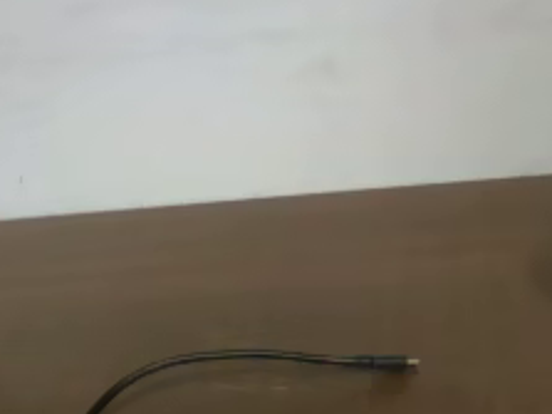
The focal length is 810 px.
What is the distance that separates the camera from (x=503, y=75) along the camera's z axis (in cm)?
57.6

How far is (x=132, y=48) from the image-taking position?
0.62 metres

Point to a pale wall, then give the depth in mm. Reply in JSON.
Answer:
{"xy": [189, 11], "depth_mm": 599}

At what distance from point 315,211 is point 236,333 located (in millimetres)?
163

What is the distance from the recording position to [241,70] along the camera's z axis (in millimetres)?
610

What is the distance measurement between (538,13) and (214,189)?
0.911 feet

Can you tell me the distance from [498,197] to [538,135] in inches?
2.23

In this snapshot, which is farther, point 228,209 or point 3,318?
point 228,209

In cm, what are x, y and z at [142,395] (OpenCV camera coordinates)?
(-7.0, 10.1, 43.1)

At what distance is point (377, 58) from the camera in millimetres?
588

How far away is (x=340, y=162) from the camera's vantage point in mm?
625

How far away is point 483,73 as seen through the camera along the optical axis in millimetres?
578

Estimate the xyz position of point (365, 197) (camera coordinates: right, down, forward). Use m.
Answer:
(0.070, -0.007, 0.620)

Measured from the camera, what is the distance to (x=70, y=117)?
2.131ft

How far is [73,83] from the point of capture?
25.10 inches

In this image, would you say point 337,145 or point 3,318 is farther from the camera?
point 337,145

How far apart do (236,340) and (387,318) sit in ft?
0.29

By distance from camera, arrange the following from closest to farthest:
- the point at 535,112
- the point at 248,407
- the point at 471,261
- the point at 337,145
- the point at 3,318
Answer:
the point at 248,407 < the point at 471,261 < the point at 3,318 < the point at 535,112 < the point at 337,145
